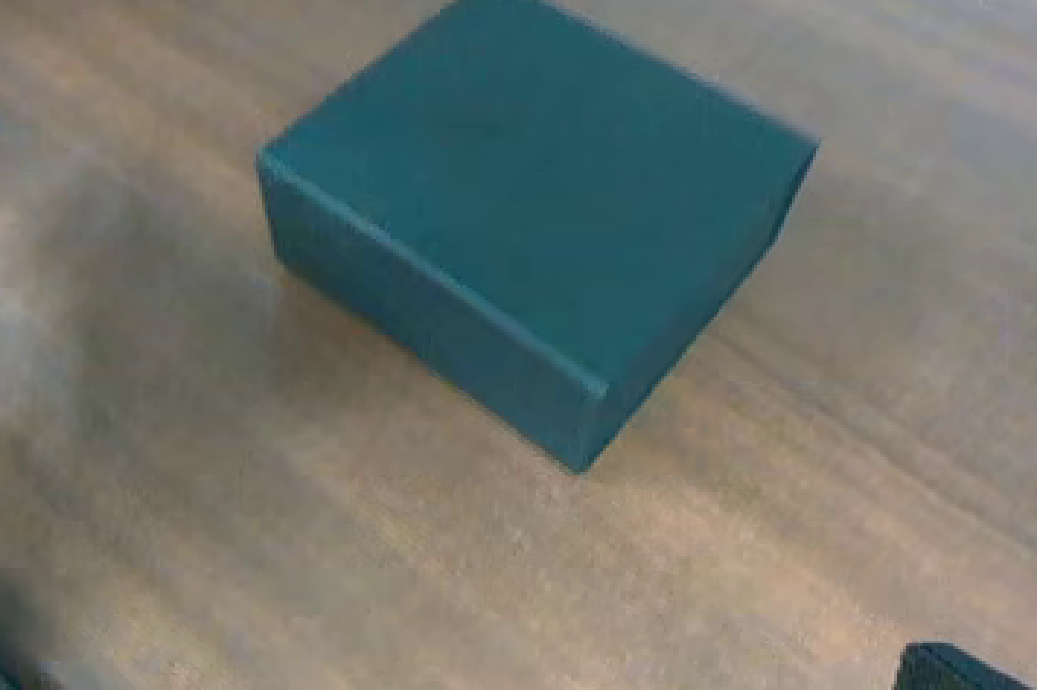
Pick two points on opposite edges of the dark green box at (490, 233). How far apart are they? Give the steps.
Actual size ≈ 19.3 cm
Opposite edges: (409, 348), (625, 44)
Size in pixels = sqrt((625 - 409)^2 + (348 - 44)^2) = 373 px
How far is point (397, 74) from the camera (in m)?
0.479
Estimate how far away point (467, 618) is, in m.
0.416
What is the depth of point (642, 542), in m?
0.433
